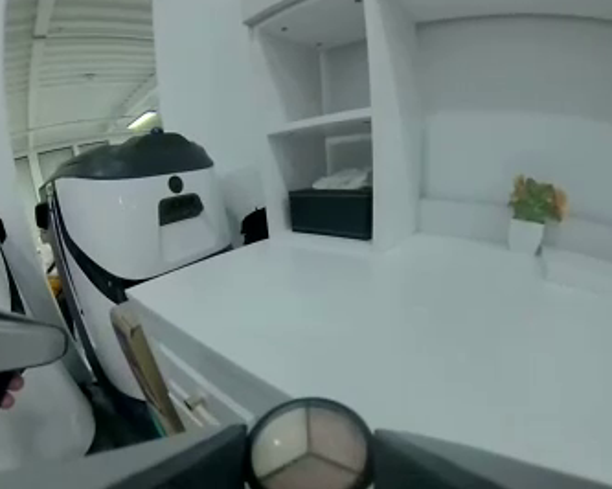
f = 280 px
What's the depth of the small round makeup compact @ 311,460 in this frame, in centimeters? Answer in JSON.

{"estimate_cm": 7.7}

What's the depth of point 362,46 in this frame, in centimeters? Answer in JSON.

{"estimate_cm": 65.5}

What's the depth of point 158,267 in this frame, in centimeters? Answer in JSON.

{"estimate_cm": 77.1}

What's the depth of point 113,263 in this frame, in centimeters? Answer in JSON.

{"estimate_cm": 70.4}

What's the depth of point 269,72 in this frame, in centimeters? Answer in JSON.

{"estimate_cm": 60.0}

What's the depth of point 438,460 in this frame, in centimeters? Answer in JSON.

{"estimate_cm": 5.7}

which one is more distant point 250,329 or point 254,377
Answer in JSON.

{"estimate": "point 250,329"}

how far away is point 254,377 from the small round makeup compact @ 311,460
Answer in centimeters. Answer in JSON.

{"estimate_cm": 15.5}

